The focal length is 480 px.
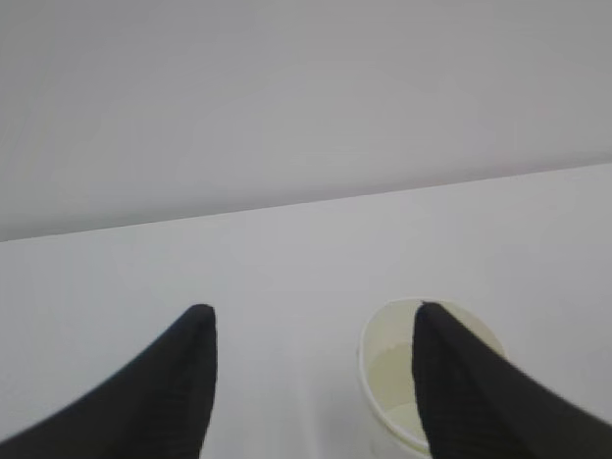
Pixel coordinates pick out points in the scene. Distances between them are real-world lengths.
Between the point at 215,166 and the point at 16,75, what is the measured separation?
0.178 metres

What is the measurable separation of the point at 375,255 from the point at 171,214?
8.69 inches

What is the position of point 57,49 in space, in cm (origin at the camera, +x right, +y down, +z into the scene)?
(-19.5, -14.1, 37.7)

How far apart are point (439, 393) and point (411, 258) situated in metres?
0.318

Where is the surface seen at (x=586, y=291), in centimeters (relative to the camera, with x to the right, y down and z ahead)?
(21.1, 4.7, 36.7)

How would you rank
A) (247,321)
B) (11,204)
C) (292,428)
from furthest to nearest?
(11,204)
(247,321)
(292,428)

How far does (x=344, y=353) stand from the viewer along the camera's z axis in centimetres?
32.8

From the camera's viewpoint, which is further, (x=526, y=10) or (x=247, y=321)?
(x=526, y=10)

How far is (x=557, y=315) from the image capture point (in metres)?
0.348

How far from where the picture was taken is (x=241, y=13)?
0.382m

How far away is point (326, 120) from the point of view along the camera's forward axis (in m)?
0.462

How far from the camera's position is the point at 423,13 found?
0.410 m

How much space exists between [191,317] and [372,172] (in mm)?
425

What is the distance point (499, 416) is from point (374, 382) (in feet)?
0.561

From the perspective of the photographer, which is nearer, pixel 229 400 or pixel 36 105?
pixel 229 400

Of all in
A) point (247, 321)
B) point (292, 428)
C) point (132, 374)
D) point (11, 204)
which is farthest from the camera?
point (11, 204)

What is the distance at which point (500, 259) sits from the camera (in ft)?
1.331

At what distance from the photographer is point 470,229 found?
444 mm

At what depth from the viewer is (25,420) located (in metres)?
0.296

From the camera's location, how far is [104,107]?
41.4 centimetres

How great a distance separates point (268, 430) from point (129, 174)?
0.286 meters

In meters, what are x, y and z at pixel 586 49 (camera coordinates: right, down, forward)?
(0.271, -0.174, 0.465)
